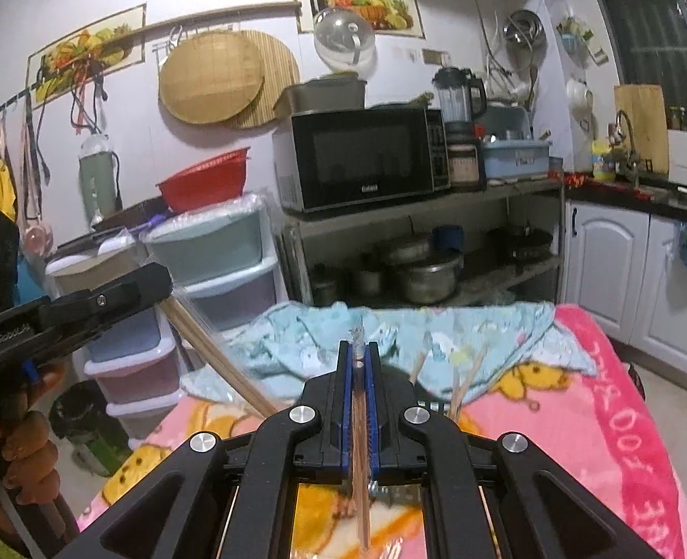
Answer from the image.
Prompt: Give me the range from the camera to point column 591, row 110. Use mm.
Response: About 1124 mm.

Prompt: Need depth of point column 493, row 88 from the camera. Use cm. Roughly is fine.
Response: About 122 cm.

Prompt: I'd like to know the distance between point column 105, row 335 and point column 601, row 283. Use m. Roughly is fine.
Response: About 1.86 m.

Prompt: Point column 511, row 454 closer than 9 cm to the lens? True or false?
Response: True.

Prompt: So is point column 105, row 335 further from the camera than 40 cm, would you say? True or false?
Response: True.

